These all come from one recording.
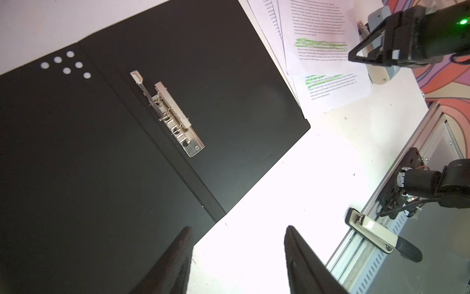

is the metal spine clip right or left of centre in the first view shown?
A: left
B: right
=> A
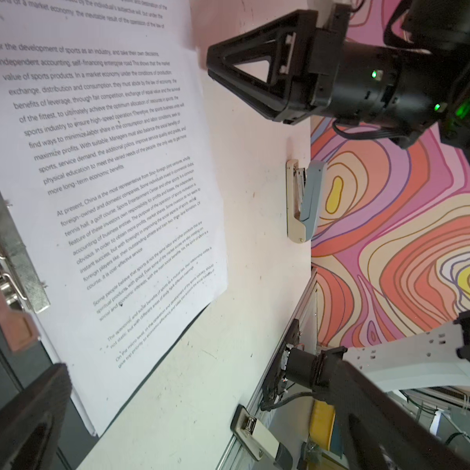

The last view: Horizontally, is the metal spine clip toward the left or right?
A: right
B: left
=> B
